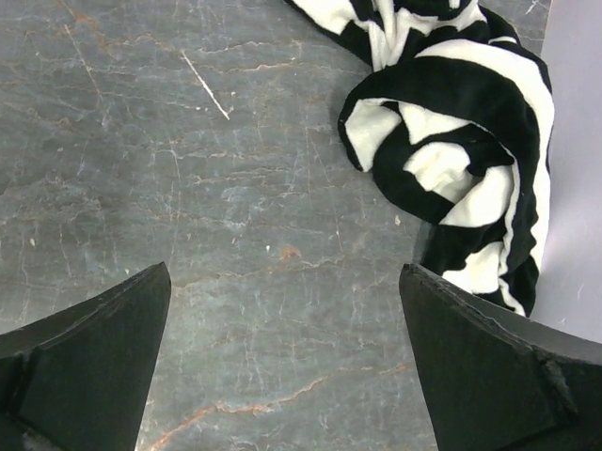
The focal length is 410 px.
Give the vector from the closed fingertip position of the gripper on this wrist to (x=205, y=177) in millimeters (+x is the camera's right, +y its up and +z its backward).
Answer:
(-77, 60, -204)

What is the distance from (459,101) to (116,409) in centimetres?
34.6

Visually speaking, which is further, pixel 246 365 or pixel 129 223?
pixel 246 365

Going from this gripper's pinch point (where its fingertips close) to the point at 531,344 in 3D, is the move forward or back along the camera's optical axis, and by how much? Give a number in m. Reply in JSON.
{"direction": "back", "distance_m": 0.072}

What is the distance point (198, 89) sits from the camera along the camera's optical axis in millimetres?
349

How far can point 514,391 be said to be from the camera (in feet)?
0.251

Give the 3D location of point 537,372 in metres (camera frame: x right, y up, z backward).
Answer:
(0.040, -0.025, -0.069)

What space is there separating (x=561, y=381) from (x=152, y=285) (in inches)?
4.26

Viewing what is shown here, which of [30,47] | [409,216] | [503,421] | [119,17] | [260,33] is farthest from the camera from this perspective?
[409,216]

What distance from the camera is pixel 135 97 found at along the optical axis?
0.331 m

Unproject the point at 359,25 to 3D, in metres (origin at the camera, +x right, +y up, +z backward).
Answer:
(0.055, 0.188, -0.383)

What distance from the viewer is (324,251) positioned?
1.307 feet

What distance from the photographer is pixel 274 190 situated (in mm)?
378

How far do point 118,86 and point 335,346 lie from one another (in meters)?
0.307

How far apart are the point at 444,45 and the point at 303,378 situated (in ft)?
1.085

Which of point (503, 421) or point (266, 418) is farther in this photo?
point (266, 418)

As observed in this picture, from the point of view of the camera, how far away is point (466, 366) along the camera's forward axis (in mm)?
97

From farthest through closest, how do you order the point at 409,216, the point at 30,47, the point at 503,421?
the point at 409,216 > the point at 30,47 > the point at 503,421

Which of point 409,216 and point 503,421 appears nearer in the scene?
point 503,421

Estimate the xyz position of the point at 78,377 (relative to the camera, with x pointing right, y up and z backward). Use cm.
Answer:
(-4.6, -3.2, -8.2)

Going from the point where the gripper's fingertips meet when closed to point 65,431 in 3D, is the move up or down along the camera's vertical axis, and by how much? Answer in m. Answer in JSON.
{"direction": "down", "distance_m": 0.023}

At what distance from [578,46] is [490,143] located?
262 mm

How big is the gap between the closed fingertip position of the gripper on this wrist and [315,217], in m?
0.247

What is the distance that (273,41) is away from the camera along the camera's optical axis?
14.72 inches

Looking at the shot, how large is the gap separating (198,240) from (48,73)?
0.572ft

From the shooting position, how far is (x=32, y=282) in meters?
0.306

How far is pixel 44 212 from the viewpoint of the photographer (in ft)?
1.010
